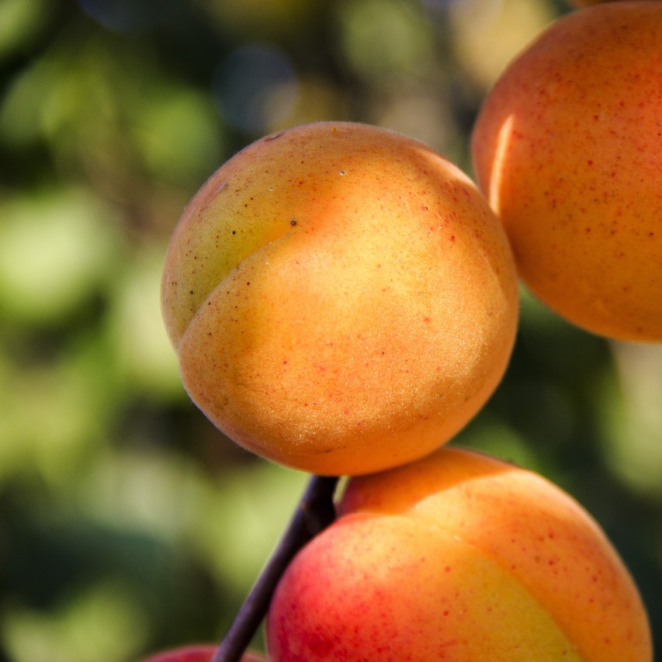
For the log: distance between the thin twig at (277, 566) and the apricot at (457, 573)? Use a full sentence.

distance from the thin twig at (277, 566) to the apricot at (457, 573) is roughly 30 mm

Between the ripe apricot at (341, 298) and the surface at (634, 191), what's the distance? Use a full sentence.

As the crow flies, the ripe apricot at (341, 298) to the surface at (634, 191) is 41 mm.

Work out how far the surface at (468, 501) is from the surface at (542, 520). Use a full sentence.

A string stretched from the surface at (468, 501) to the surface at (542, 520) would measure 10 mm.

In terms of distance from the camera, does the thin twig exceed the ripe apricot at (341, 298)?

yes

Estimate the distance from the camera to the apricot at (457, 573). Use a full sentence.

The camera is separated from the apricot at (457, 573) by 170 mm.

130 mm: is the surface at (634, 191) farther than that from the camera?

yes

Camera distance of the surface at (376, 507)? Use a full sentence.

The camera's distance to the surface at (376, 507) comes out to 180 mm.

what is distance of the surface at (468, 501) to the camera
Use a full sentence.

The distance from the camera to the surface at (468, 501) is 179 mm.

